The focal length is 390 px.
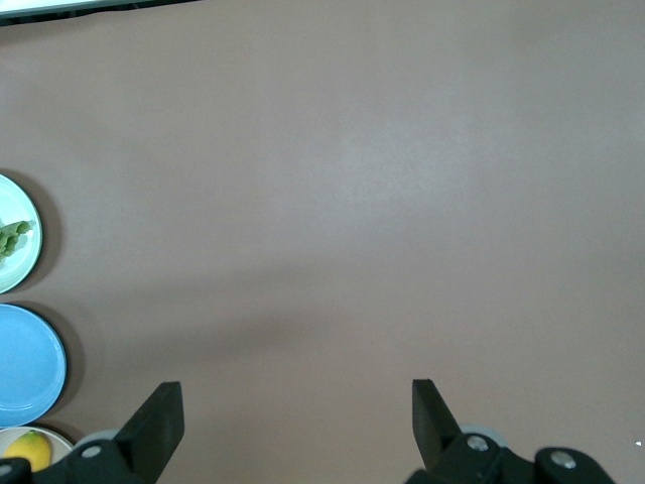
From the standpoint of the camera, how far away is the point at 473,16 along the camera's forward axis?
0.590 meters

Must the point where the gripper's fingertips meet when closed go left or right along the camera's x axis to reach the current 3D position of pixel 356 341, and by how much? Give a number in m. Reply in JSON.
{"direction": "right", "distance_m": 0.061}

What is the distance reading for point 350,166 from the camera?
606 mm

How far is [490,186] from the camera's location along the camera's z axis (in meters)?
0.608

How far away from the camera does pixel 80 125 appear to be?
1.977 ft

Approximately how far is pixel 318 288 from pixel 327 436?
244 mm

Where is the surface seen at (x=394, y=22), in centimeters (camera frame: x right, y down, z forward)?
(10.6, -33.7, 59.1)

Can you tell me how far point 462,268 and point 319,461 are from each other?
0.391m

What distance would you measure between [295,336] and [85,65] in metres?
0.534

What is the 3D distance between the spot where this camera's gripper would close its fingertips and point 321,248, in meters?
0.454

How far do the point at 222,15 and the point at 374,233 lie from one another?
16.04 inches

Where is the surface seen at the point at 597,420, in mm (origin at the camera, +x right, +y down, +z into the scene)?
(445, 290, 632)

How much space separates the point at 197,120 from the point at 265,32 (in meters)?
0.170

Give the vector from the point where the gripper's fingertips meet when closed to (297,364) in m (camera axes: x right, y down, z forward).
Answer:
(-0.033, 0.135, 0.463)

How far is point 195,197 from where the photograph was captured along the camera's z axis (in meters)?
0.610

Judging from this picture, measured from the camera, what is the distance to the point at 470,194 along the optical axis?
60.9 cm

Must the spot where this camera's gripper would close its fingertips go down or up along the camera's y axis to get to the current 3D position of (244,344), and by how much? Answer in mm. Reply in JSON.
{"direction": "down", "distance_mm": 102}

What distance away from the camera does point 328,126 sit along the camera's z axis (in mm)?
602

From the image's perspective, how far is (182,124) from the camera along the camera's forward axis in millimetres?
602

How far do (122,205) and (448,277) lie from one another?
52.8 cm

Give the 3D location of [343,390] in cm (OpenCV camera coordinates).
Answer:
(2.9, 23.8, 63.0)

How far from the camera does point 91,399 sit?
63.2cm
